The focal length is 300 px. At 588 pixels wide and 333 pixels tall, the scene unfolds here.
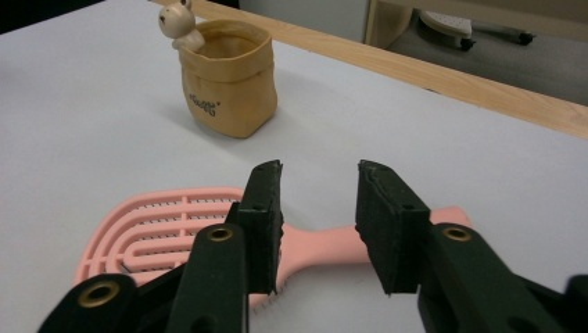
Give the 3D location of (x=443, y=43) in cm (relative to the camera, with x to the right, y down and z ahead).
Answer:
(83.5, -68.3, 167.1)

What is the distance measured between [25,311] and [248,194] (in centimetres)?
18.4

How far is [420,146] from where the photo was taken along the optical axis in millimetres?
257

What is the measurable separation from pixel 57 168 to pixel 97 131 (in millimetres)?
50

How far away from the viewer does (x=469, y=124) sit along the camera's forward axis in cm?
27.5

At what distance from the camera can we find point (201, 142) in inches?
10.54

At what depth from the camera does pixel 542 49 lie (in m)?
1.585

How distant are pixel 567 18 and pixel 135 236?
4.542ft

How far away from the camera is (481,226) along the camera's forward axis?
0.201m

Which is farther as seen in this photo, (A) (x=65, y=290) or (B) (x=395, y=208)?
(A) (x=65, y=290)

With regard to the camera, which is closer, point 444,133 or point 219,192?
point 219,192

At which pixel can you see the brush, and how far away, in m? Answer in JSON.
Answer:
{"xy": [180, 229], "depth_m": 0.167}

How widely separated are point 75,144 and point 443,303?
312mm

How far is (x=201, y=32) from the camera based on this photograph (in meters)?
0.253

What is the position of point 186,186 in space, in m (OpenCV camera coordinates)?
(-0.083, 0.016, 0.233)

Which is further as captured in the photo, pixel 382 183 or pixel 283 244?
pixel 283 244

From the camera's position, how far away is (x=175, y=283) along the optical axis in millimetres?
67

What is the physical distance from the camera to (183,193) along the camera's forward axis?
17.6cm
